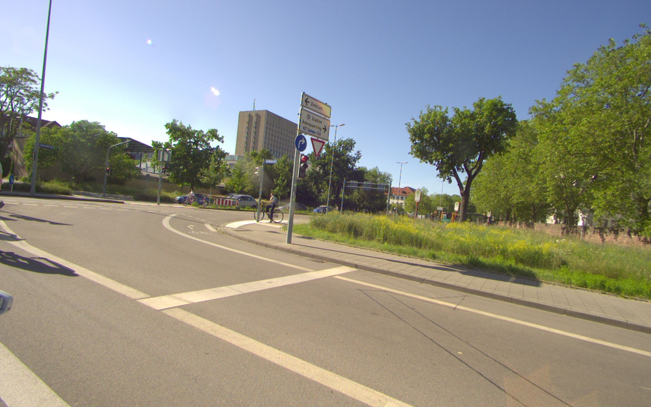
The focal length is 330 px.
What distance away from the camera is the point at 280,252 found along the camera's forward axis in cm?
1089

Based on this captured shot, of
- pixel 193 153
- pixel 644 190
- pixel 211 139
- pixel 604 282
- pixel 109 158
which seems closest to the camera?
pixel 604 282

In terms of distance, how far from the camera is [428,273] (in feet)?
31.1

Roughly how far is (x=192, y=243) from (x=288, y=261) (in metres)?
3.34

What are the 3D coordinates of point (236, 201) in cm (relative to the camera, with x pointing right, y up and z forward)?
(-879, 101, 3259)

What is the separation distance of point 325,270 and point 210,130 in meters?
52.2

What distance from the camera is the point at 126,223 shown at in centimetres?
1297

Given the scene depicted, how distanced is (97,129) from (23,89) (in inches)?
1107

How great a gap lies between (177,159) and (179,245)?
150 feet

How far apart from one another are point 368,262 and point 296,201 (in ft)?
227

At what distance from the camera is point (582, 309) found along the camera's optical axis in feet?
23.9

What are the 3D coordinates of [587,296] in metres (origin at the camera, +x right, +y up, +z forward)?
(6.66, -2.06, 8.57)

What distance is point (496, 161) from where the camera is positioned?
4703cm

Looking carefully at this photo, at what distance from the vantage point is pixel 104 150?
3830 cm

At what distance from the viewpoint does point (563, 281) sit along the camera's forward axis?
9672 millimetres

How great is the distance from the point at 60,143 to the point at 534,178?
176 ft

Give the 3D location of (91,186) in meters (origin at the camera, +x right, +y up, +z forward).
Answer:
(-30.50, 3.26, 43.31)

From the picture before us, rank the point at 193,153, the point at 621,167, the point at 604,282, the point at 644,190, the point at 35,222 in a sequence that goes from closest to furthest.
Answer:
the point at 604,282 → the point at 35,222 → the point at 644,190 → the point at 621,167 → the point at 193,153

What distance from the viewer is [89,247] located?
7757 mm

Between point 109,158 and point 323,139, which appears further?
point 109,158

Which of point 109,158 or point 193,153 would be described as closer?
point 109,158

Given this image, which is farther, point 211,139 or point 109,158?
point 211,139

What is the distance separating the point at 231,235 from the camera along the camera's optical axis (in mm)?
13322
